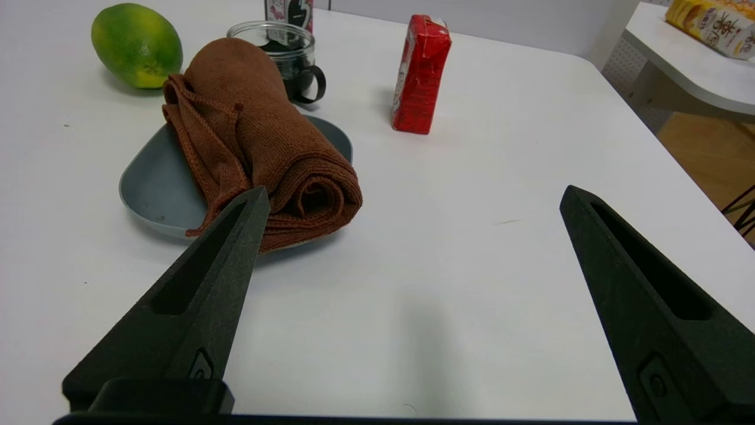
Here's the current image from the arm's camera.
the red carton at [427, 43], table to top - 9.0 centimetres.
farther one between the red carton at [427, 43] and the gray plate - The red carton.
